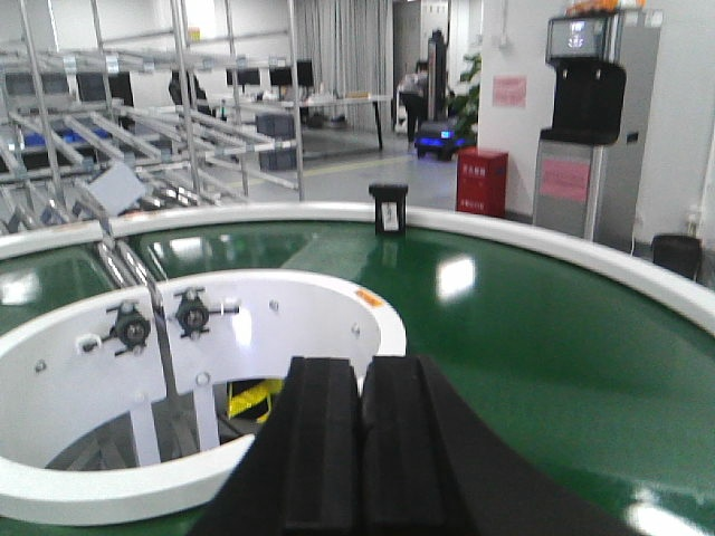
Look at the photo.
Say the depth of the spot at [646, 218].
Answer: Roughly 3.28 metres
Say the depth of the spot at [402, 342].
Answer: Roughly 0.83 metres
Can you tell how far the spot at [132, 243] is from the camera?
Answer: Roughly 1.41 metres
